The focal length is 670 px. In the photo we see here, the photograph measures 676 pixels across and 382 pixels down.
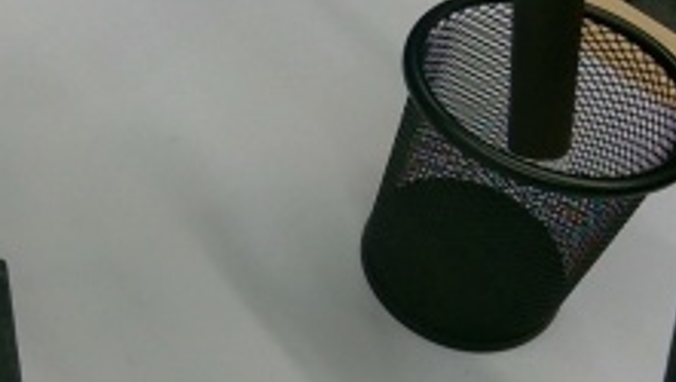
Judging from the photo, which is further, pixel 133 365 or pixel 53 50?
pixel 53 50

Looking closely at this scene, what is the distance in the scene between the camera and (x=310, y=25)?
369 mm

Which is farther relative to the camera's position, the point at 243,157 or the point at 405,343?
the point at 243,157

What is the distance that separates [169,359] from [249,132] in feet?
0.39

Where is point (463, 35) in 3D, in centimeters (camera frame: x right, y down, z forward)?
(4.1, -5.1, 22.7)

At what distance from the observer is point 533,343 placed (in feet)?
0.84

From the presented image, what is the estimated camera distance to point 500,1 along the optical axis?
0.23 metres

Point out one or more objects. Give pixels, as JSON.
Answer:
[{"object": "mesh cup", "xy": [490, 242]}, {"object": "spatula handle", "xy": [552, 13]}]

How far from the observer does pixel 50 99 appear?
1.000 feet

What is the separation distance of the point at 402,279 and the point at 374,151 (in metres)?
0.09

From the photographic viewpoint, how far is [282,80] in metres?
0.34

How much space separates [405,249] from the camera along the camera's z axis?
9.17 inches

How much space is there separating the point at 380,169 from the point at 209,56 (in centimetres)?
10.9

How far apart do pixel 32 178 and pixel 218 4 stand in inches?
5.95

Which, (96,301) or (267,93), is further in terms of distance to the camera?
(267,93)

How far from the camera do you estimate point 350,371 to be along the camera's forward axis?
0.780ft

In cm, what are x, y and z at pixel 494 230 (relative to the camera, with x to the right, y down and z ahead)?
(4.6, 1.2, 20.2)

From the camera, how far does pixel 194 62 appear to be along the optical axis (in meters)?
0.34
